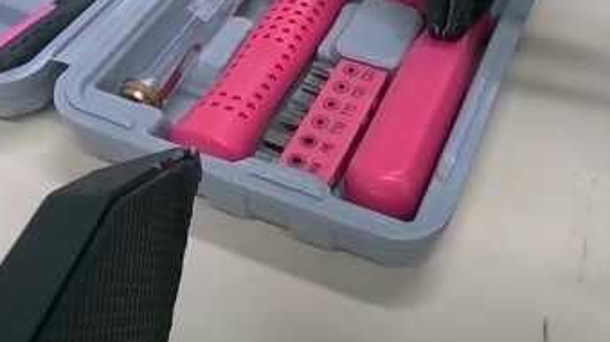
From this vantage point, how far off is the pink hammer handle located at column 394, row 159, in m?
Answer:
0.19 meters
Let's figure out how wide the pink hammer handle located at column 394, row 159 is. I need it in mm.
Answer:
22 millimeters
